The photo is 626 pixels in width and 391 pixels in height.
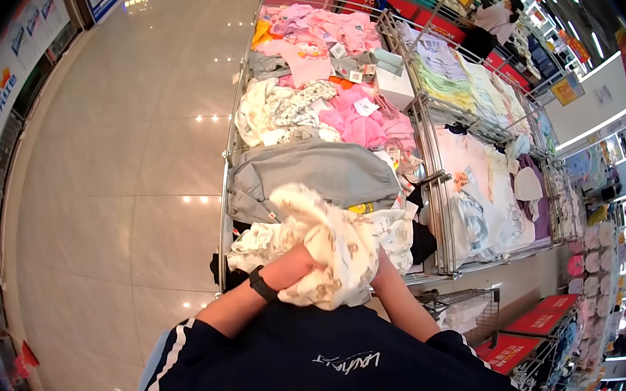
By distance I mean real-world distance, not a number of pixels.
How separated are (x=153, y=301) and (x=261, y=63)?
1.479 m

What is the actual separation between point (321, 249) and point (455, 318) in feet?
3.977

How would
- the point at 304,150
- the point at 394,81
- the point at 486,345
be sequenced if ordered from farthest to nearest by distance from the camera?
the point at 486,345 > the point at 394,81 > the point at 304,150

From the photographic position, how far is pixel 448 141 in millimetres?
989

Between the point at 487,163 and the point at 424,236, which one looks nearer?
the point at 424,236

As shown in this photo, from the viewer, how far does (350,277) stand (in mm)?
298

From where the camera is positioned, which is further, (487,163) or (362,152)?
(487,163)

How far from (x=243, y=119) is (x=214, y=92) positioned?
1.379 metres

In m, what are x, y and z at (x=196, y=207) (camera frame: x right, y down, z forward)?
(-0.731, 0.069, 1.343)

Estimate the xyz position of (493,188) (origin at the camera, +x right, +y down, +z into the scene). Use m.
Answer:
(0.998, -0.057, 1.014)

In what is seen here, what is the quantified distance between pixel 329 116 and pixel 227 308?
0.616 metres

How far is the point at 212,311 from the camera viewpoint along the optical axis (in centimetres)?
32.8

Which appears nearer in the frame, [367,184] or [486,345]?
[367,184]

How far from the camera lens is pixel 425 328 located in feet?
1.151

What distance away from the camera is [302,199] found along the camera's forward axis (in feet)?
1.022

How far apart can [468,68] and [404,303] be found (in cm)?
176.9

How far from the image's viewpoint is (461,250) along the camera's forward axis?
0.759m

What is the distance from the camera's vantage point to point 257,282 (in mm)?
338

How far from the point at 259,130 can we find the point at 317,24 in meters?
0.722

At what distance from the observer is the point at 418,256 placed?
31.11 inches

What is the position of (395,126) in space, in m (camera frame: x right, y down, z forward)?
(0.327, -0.281, 0.869)

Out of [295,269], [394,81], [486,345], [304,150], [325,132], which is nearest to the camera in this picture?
[295,269]

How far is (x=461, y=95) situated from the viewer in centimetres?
100.0
